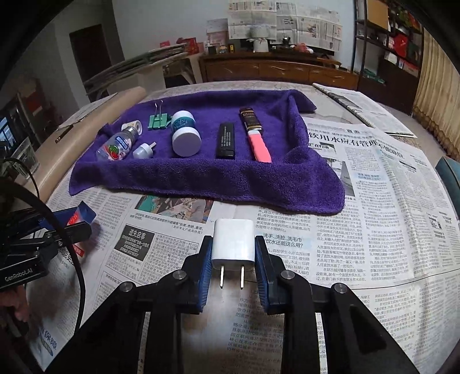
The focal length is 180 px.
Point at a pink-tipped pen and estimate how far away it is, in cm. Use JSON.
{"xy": [257, 138], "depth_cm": 20.6}
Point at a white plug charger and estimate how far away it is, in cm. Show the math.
Pixel: (233, 244)
Edge pixels: (211, 252), (254, 254)
Size in the image = sqrt((254 - 211)^2 + (254 - 252)^2) = 43 px
True size: about 2.6 cm
Depth = focal length * true size / size in the image = 180 * 2.6 / 43 = 10.9 cm
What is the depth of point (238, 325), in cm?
10.1
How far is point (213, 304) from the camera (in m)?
0.11
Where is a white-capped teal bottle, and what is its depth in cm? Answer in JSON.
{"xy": [185, 135], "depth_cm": 19.2}
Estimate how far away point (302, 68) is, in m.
1.44
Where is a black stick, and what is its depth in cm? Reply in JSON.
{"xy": [226, 141], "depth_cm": 20.9}
